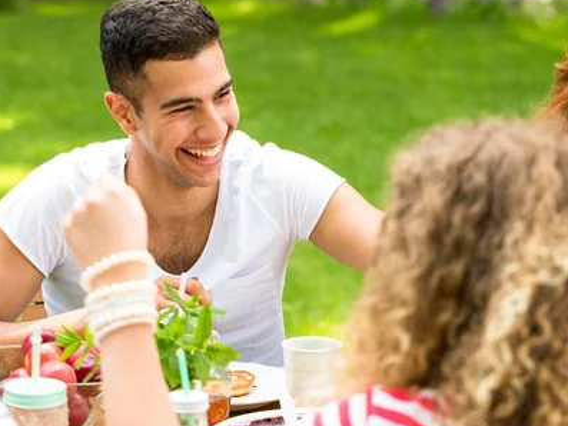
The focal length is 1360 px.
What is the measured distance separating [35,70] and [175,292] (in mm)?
9446

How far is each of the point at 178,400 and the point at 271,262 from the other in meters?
1.56

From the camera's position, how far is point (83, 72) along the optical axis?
11920 mm

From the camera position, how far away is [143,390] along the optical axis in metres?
2.08

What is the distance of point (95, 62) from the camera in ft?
40.0

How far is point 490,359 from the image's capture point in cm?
177

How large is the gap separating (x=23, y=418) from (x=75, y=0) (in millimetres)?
13674

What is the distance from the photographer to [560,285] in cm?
179

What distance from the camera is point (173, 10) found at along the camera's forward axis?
374cm

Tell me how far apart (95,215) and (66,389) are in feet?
2.27

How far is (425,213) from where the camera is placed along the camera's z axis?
1.85m

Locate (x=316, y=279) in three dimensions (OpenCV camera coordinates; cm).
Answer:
(18, 36, 730)

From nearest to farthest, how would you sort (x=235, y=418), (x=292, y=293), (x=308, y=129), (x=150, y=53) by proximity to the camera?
(x=235, y=418) → (x=150, y=53) → (x=292, y=293) → (x=308, y=129)

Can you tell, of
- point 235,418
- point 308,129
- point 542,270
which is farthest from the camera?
point 308,129

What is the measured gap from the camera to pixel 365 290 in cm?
194

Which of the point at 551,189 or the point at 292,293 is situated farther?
the point at 292,293

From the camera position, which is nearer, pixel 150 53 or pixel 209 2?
pixel 150 53

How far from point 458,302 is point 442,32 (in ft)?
37.1

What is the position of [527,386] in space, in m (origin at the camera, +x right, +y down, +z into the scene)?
(0.32, 0.23, 1.80)

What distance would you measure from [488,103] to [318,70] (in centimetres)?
182

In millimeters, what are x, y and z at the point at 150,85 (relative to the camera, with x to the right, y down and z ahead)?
(-365, -352, 3755)

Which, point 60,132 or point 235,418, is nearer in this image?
point 235,418

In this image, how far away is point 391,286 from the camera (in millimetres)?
1884
